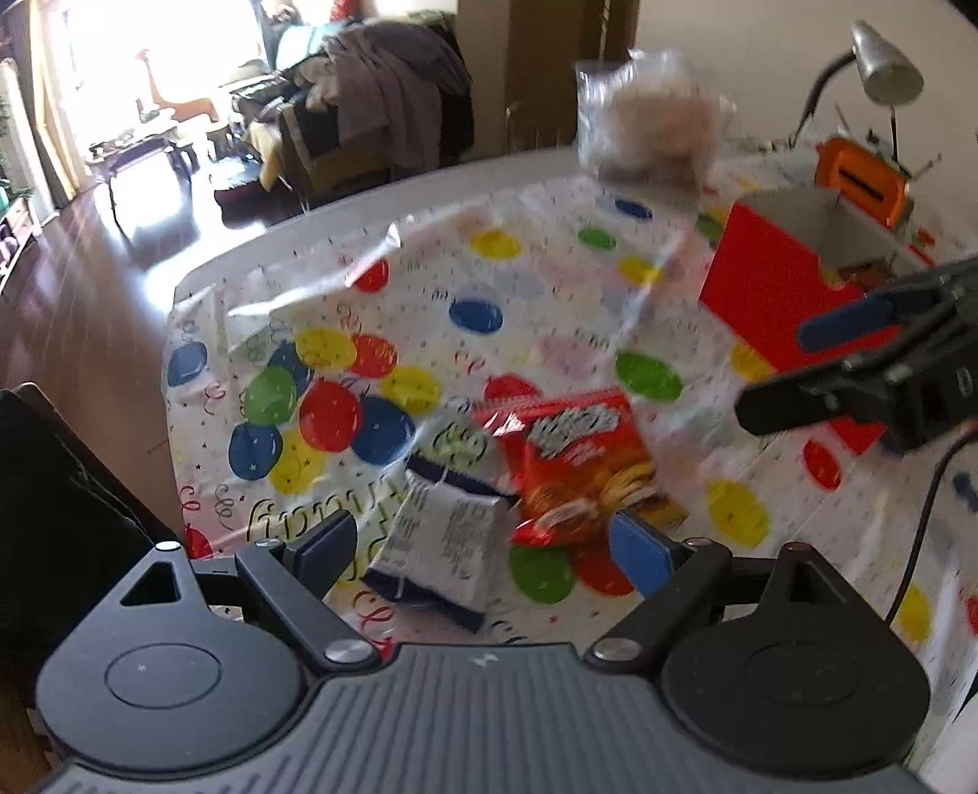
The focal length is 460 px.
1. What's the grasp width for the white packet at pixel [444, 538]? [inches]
It's about 2.4 inches across.
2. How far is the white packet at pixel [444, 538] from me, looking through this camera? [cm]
Estimated at 22.7 centimetres.
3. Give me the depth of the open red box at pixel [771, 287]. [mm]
The depth is 305 millimetres.
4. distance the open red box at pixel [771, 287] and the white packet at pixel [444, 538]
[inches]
I get 12.1 inches.
